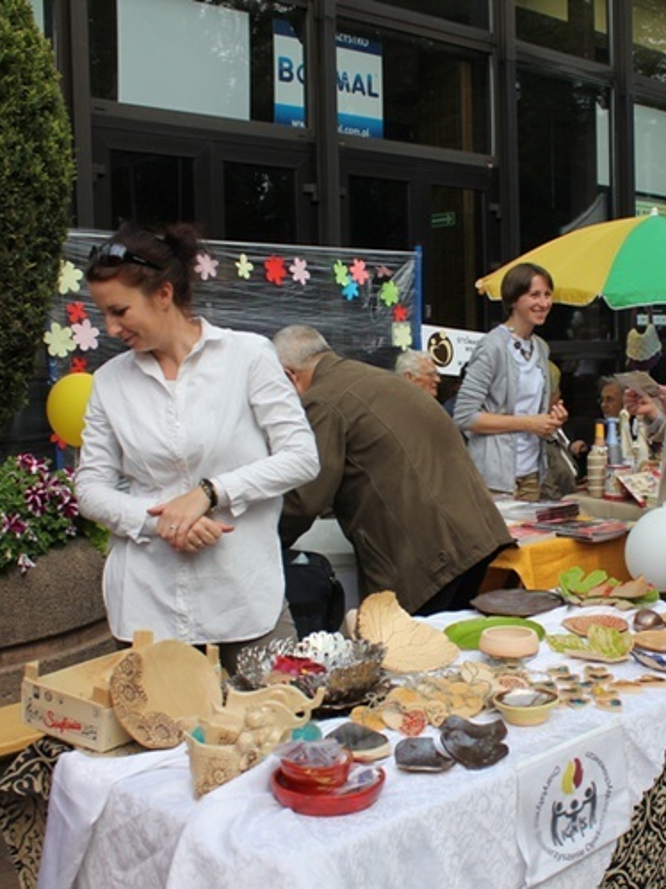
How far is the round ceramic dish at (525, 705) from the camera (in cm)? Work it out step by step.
Edges: (493, 703), (558, 703)
Physical size ~ 13.7 cm
Apparent size = 558 - 493 = 65 px
Focal length ~ 1070 px
Depth = focal length * physical size / apparent size = 1070 * 13.7 / 65 = 225.5 cm
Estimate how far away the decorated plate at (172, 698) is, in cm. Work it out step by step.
Edges: (146, 633), (146, 749)
Physical size ~ 23.0 cm
Apparent size = 749 - 633 = 116 px
Depth = focal length * physical size / apparent size = 1070 * 23.0 / 116 = 212.2 cm
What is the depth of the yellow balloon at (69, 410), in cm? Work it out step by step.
Edges: (78, 372), (63, 446)
Physical size ~ 31.6 cm
Apparent size = sqrt((78 - 63)**2 + (446 - 372)**2) = 76 px
Depth = focal length * physical size / apparent size = 1070 * 31.6 / 76 = 444.9 cm
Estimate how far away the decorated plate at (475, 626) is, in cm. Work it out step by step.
Edges: (448, 637), (540, 624)
Physical size ~ 24.6 cm
Apparent size = sqrt((540 - 448)**2 + (637 - 624)**2) = 93 px
Depth = focal length * physical size / apparent size = 1070 * 24.6 / 93 = 283.0 cm
